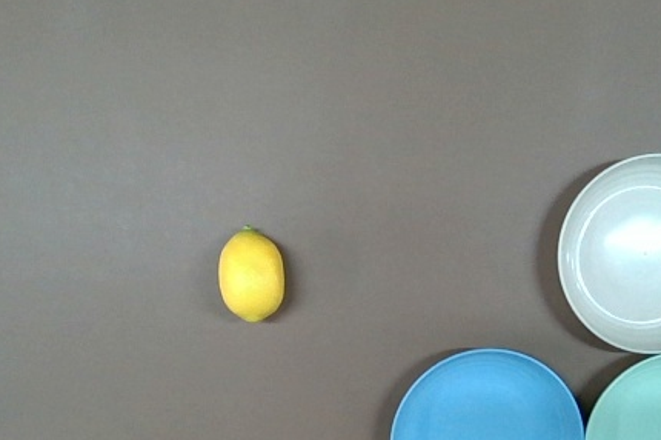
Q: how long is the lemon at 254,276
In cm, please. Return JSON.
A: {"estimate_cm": 9.0}
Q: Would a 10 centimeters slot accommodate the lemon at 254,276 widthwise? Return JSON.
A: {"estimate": true}
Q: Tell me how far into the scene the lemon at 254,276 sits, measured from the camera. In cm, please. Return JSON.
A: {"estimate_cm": 55.4}
